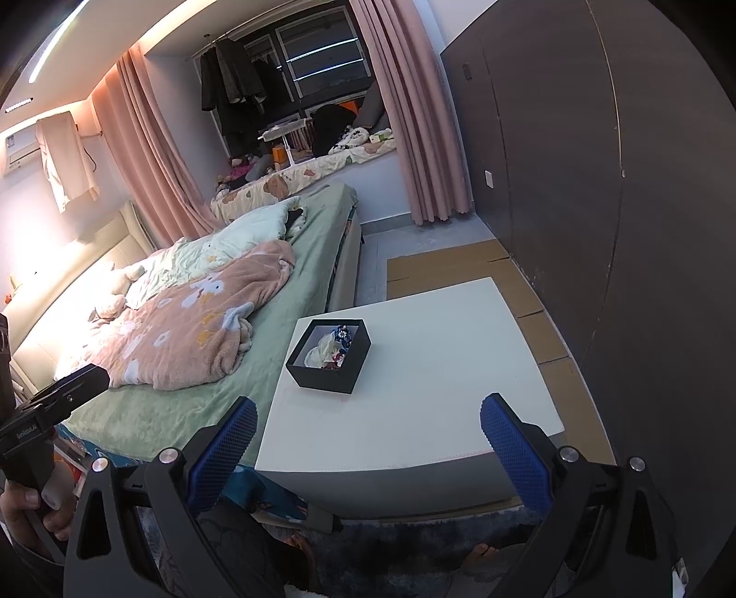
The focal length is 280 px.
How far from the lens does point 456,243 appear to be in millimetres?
1610

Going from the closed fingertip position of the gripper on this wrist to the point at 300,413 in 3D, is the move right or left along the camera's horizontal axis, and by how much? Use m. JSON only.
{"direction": "left", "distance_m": 0.112}

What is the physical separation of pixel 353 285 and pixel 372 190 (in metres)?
0.926

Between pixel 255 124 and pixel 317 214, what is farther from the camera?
pixel 255 124

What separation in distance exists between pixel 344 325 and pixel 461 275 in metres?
1.011

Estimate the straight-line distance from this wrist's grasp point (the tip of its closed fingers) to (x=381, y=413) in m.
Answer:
0.291

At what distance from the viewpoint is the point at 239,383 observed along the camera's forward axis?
0.530 meters

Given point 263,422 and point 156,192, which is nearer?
point 263,422

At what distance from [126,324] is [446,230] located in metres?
1.967

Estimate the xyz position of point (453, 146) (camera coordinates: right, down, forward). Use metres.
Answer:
(0.541, -1.068, 1.500)

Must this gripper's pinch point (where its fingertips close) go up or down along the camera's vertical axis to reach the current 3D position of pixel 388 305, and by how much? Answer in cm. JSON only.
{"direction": "up", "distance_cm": 5.8}

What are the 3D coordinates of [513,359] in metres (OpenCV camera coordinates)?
(0.223, 0.067, 0.390)

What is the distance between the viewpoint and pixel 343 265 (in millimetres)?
1220

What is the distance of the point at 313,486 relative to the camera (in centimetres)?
39.3

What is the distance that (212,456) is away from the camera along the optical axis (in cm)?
7.2

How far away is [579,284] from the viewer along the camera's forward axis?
2.297 feet

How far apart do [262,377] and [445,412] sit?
0.361 metres

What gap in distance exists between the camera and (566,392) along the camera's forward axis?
2.351 feet

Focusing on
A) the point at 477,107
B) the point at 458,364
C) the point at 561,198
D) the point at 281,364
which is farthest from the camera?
the point at 477,107

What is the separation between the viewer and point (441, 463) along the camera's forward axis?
12.36 inches

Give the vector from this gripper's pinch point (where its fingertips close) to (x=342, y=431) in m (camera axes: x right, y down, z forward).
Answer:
(-0.039, 0.133, 0.264)

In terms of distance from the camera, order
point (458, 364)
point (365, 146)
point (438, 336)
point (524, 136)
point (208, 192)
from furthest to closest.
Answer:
point (208, 192), point (365, 146), point (524, 136), point (438, 336), point (458, 364)

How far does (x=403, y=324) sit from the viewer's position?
54.0 cm

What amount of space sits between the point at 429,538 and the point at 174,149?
2692 mm

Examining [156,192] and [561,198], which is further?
[156,192]

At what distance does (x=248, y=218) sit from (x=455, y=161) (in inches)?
50.87

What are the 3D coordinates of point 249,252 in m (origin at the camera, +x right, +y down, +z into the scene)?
(-0.460, -0.245, 1.017)
